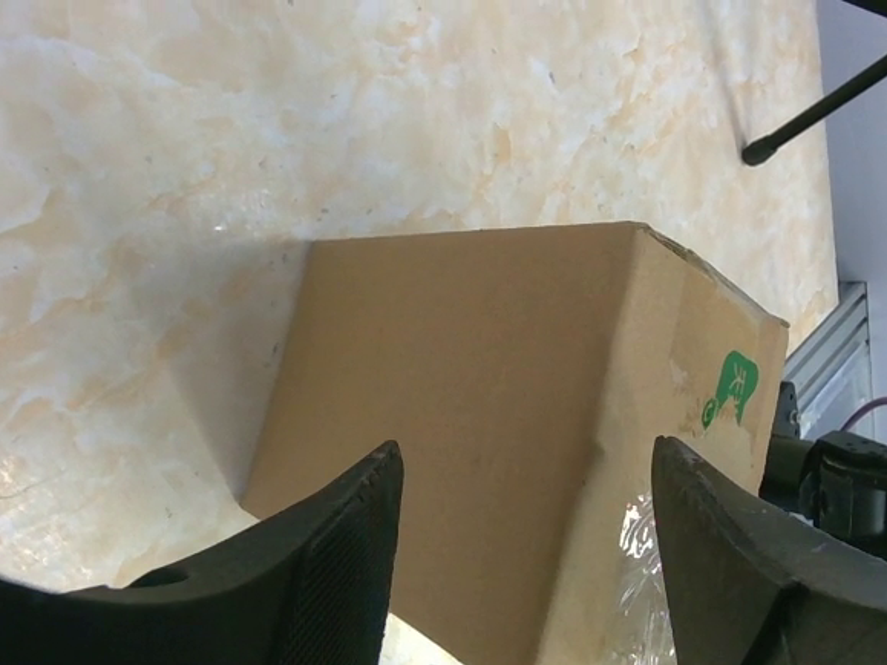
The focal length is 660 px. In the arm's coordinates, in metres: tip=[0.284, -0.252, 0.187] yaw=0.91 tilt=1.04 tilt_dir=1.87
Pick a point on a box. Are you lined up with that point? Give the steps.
Box: pixel (515, 399)
Going straight down, the gripper lands at: (237, 388)
Gap right in the picture ~ 0.013 m
Gap up in the picture ~ 0.010 m
Picture right, in the arm's axes = (cos(yaw), sin(yaw)) = (cos(0.91), sin(0.91)) = (0.614, 0.790)
Picture up, in the arm's axes = (-sin(yaw), cos(yaw)) = (-0.790, 0.614)
Move = gap right * picture right + gap up * picture up = 0.013 * (0.614, 0.790) + 0.010 * (-0.790, 0.614) = (0.000, 0.016) m
Target = tip + move = (0.284, -0.252) + (0.000, 0.016) = (0.284, -0.236) m
Length of the move = sqrt(0.000**2 + 0.016**2) = 0.016 m
Lined up (within 0.02 m)? 0.016 < 0.02, so yes
